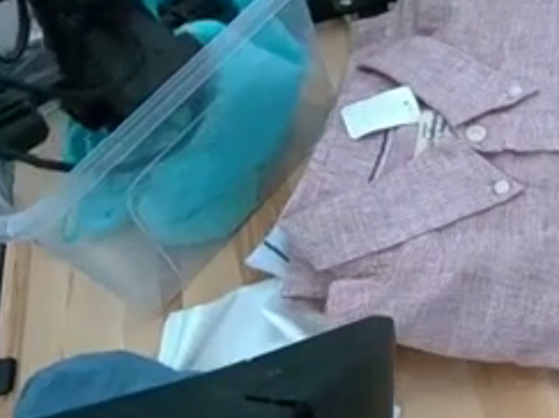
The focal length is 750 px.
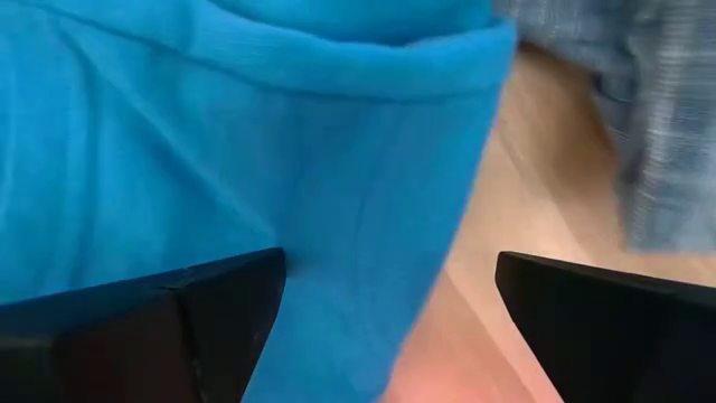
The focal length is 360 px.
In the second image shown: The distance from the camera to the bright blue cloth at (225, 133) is 113 mm.
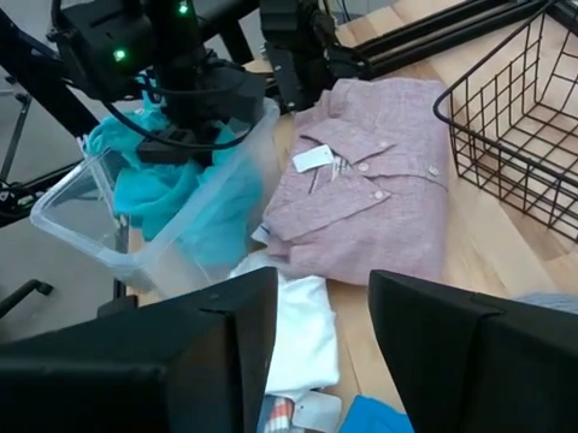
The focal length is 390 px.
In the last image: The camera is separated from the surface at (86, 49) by 299 mm.
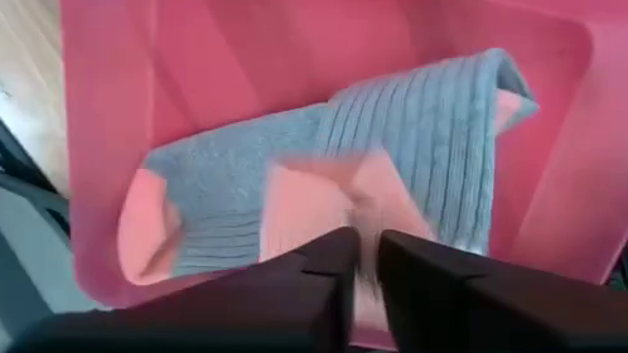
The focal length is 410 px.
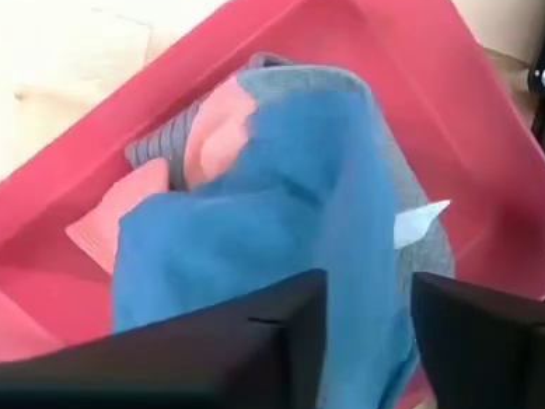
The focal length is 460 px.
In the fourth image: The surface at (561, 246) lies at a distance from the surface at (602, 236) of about 28 mm.
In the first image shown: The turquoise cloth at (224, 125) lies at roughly 502 mm from the camera.
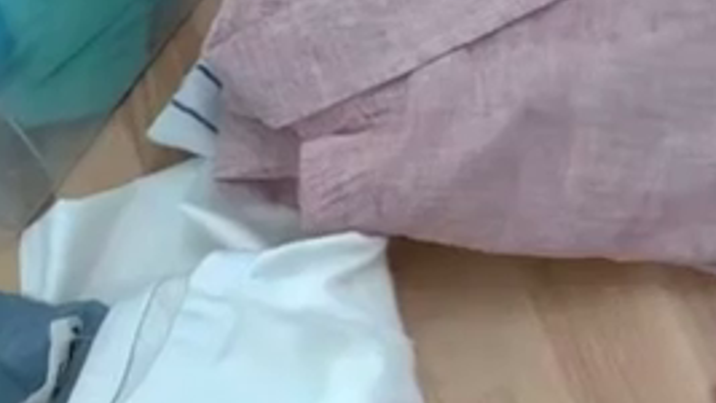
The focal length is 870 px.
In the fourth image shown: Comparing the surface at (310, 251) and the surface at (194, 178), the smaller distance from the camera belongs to the surface at (310, 251).
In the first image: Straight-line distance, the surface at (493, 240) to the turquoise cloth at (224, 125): 193 mm.
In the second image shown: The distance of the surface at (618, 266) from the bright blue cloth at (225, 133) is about 141 mm.
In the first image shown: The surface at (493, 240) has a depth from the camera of 414 mm.
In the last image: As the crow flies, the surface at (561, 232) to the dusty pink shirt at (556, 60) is 58 mm.
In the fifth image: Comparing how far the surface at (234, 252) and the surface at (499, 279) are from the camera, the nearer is the surface at (234, 252).
